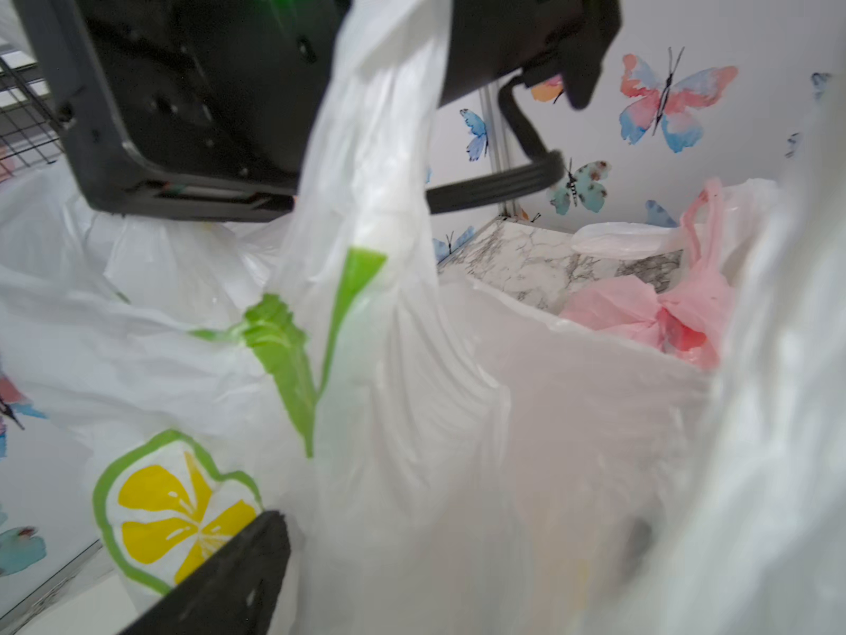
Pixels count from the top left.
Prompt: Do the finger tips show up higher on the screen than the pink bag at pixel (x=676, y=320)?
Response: No

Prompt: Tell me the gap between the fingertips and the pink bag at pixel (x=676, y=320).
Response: About 0.23 m

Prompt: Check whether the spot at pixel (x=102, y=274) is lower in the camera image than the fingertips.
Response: No

